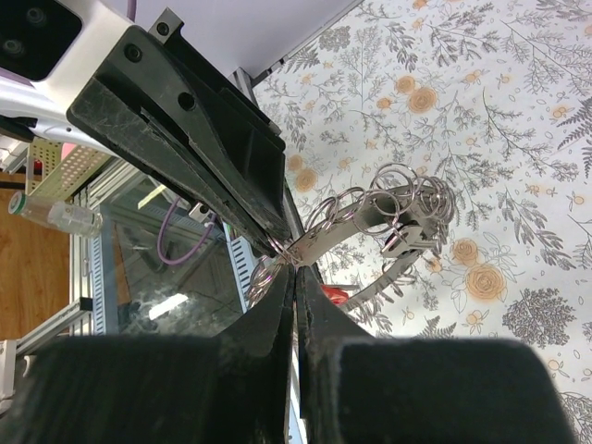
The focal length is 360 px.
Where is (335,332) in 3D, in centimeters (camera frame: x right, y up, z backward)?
(0.8, -2.4, -8.0)

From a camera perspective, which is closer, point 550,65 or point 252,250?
point 550,65

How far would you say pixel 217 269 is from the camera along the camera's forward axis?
612 mm

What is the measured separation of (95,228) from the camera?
0.816 meters

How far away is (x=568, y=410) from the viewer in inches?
13.08

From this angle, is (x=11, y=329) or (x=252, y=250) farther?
(x=11, y=329)

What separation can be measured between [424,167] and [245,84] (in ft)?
1.341

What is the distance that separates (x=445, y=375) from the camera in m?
0.032

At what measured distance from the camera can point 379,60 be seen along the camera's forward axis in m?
0.558

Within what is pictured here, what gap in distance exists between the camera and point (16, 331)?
1587 mm

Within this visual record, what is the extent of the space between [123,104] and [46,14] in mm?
50

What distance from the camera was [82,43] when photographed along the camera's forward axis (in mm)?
174

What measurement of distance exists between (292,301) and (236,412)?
71 mm

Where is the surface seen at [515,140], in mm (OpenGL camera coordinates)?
(255, 101, -423)

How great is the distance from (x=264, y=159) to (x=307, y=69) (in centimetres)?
48.6

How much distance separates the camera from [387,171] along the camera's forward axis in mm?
488

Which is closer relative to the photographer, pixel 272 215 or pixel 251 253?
pixel 272 215

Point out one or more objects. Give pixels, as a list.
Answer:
- keyring [388,208]
- red key [335,294]
